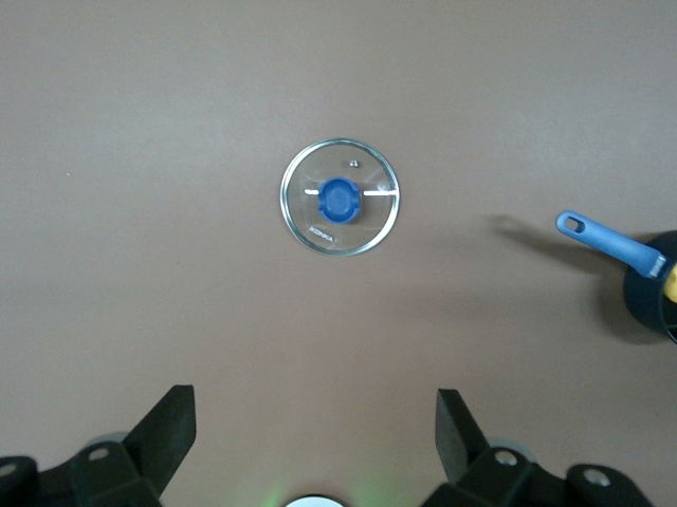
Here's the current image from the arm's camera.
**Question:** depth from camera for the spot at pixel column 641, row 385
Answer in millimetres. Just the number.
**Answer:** 654

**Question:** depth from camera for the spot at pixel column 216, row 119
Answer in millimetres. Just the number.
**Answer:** 590

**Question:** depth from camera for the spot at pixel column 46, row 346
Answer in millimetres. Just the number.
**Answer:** 658

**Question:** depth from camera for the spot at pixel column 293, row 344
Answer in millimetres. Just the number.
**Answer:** 650

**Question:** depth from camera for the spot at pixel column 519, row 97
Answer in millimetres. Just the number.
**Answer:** 579

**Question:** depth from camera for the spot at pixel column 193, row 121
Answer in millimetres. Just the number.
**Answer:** 591

